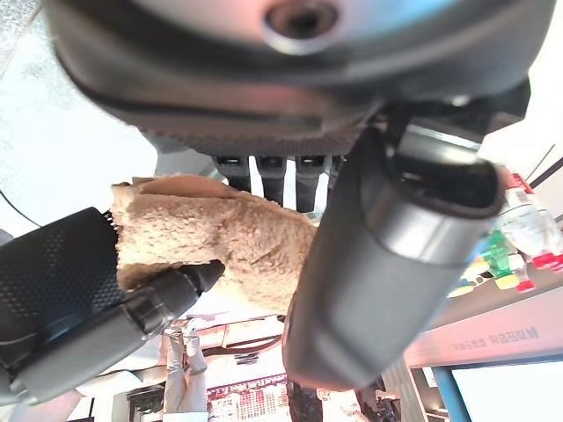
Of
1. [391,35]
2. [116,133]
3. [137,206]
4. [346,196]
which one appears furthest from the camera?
[116,133]

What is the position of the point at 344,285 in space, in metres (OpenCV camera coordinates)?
(0.014, 0.017, 0.073)

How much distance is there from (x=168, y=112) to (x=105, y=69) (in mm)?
14

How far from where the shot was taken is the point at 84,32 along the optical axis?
0.048 meters

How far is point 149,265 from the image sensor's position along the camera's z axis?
15.7cm

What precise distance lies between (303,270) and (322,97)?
0.053 metres

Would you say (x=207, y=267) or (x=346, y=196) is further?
(x=207, y=267)

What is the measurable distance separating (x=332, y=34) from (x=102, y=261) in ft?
0.718

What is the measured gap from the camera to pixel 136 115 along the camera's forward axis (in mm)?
65

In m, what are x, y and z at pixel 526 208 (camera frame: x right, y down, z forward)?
(0.342, -0.020, 0.392)

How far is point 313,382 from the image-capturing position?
0.322 feet

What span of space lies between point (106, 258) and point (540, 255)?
523mm

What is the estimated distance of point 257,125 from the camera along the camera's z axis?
0.068m

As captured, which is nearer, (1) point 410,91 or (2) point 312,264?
(1) point 410,91

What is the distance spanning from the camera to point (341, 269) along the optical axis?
0.072 meters

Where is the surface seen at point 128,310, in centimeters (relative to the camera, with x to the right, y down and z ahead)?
(-9.4, 5.1, 15.4)

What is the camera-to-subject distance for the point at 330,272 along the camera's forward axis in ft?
0.247

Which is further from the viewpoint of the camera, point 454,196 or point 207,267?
point 207,267

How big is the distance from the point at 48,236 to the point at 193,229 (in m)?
0.120

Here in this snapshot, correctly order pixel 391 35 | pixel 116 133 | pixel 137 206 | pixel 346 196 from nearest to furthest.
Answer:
pixel 391 35 → pixel 346 196 → pixel 137 206 → pixel 116 133

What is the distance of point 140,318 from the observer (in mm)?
154

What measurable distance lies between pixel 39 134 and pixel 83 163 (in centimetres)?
5.9

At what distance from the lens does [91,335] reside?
6.08 inches
